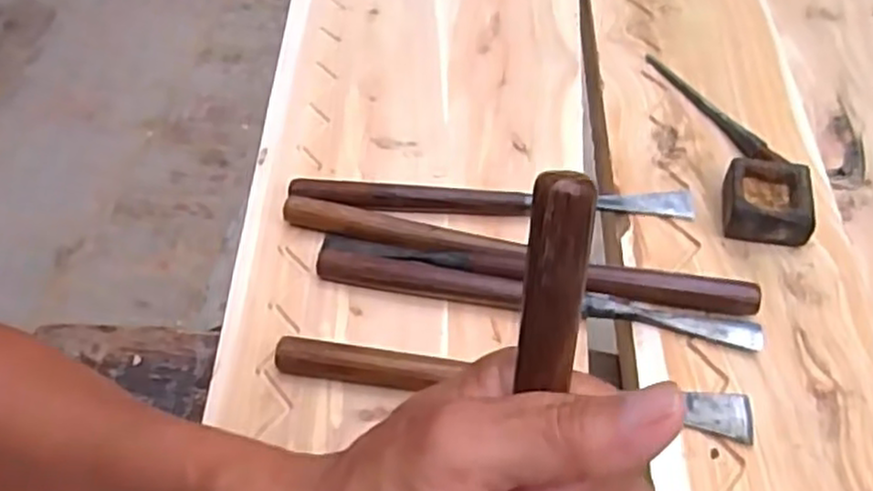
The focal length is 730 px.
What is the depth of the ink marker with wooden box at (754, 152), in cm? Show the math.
Edges: (650, 53), (733, 239)
Actual span ≈ 13.6 cm
Span in pixels = √((733 − 650)² + (239 − 53)²) = 204 px
Distance from the camera = focal length × actual span ÷ span in pixels = 730 × 13.6 ÷ 204 = 48.7 cm
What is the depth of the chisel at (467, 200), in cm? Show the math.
Edges: (290, 195), (692, 205)
Actual span ≈ 25.7 cm
Span in pixels = √((692 − 290)² + (205 − 195)²) = 402 px
Distance from the camera = focal length × actual span ÷ span in pixels = 730 × 25.7 ÷ 402 = 46.7 cm
